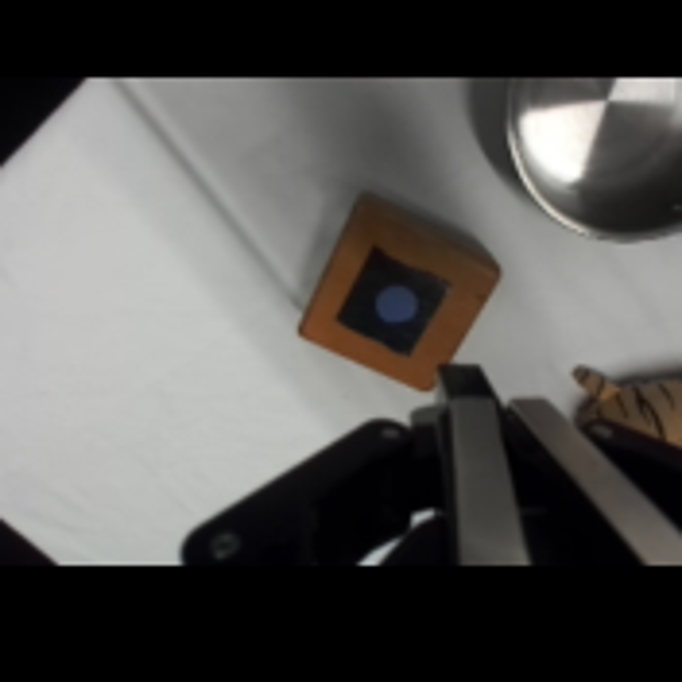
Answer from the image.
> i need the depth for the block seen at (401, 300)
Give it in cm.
26.2 centimeters.
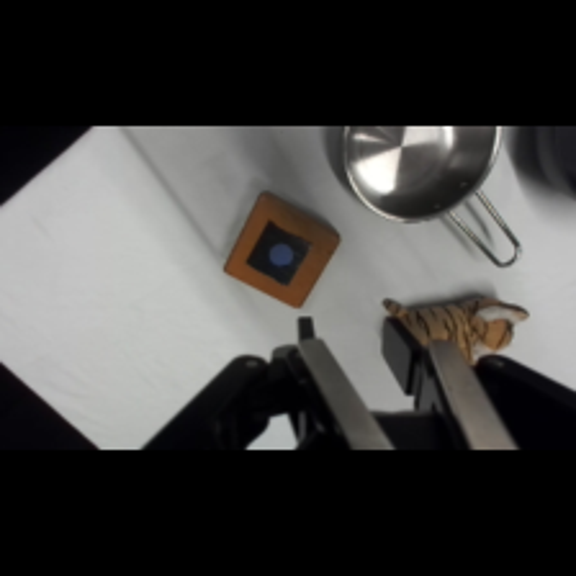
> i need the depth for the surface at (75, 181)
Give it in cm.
32.0 centimeters.
